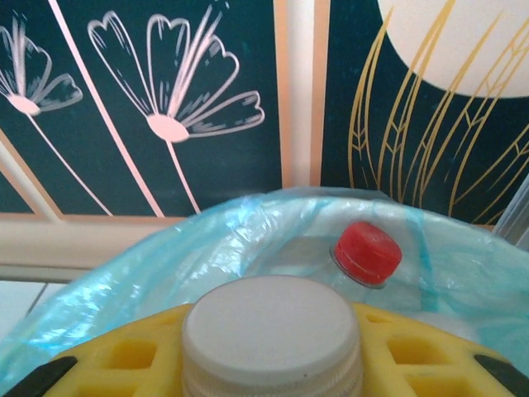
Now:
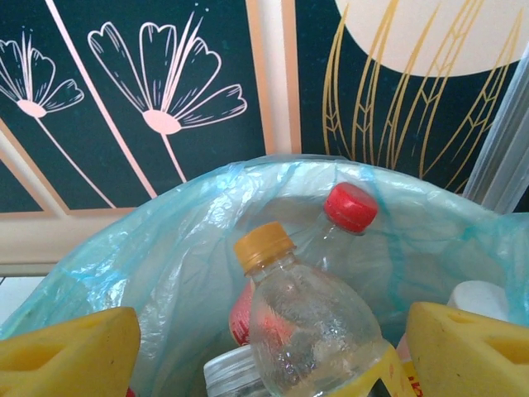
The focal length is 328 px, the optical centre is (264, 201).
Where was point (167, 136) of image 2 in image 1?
[173, 144]
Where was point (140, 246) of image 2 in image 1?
[128, 303]
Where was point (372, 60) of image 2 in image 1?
[413, 74]
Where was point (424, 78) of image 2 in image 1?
[470, 97]
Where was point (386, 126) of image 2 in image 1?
[419, 148]
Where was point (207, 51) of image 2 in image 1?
[224, 53]
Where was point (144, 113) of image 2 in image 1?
[148, 118]
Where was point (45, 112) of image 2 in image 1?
[39, 109]
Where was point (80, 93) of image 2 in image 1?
[78, 90]
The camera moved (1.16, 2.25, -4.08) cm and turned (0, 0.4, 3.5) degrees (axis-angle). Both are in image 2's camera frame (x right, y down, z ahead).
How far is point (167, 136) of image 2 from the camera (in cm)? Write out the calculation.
Same point in image 1: (173, 144)
Lens distortion: small
Corrected for the turn = (173, 144) rotated by (0, -0.4, -3.5) degrees = (167, 150)
Shift in y = 150 − 136 = 14 px
Pixels from centre = 150 − 201 = -51 px
Depth = (focal length × move down − pixels from centre × move ahead) ÷ shift = (328 × 2.25 − (-51) × (-4.08)) ÷ 14 = (738 − 208.08) ÷ 14 = 529.92 ÷ 14 = 37.9 cm
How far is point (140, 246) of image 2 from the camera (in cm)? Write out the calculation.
Same point in image 1: (128, 303)
Lens distortion: small
Corrected for the turn = (128, 303) rotated by (0, -0.4, -3.5) degrees = (132, 311)
Shift in y = 311 − 246 = 65 px
Pixels from centre = 311 − 201 = 110 px
Depth = (focal length × move down − pixels from centre × move ahead) ÷ shift = (328 × 2.25 − 110 × (-4.08)) ÷ 65 = (738 − (-448.8)) ÷ 65 = 1186.8 ÷ 65 = 18.3 cm
